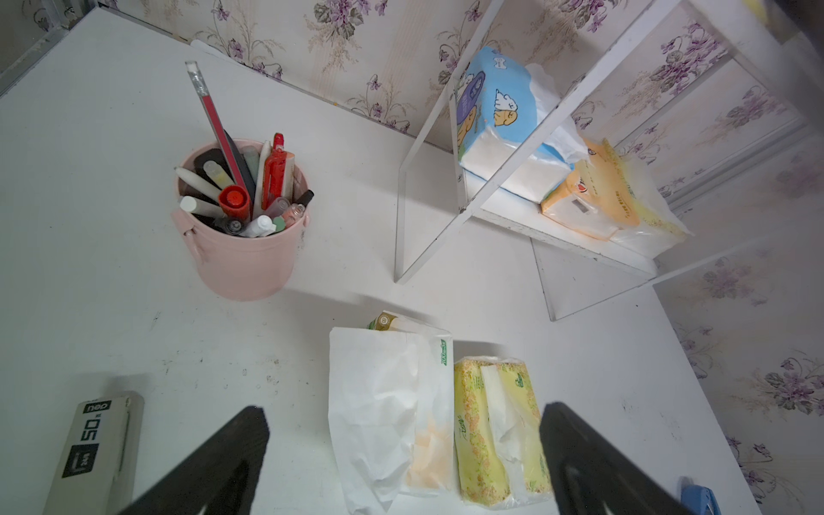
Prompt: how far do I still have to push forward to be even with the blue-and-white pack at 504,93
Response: 232 mm

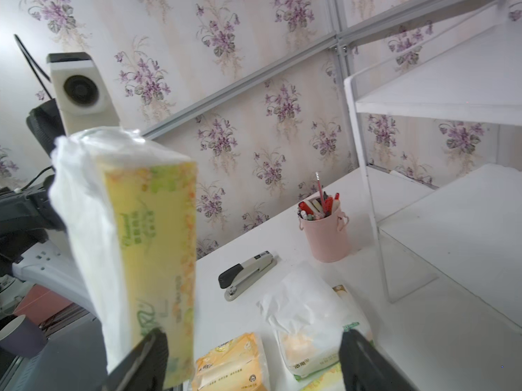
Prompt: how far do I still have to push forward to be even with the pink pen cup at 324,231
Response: 371 mm

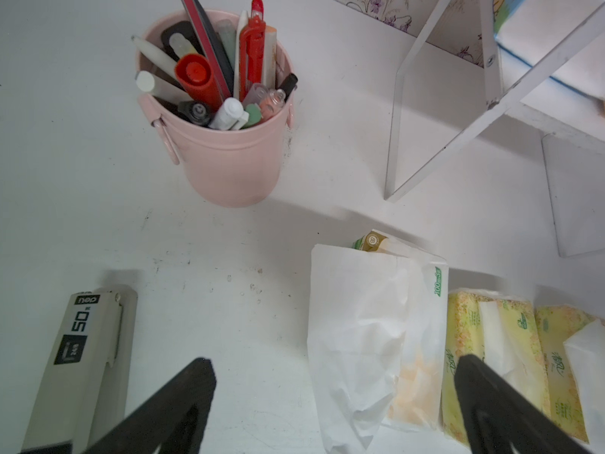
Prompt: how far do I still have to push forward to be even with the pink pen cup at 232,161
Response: 117 mm

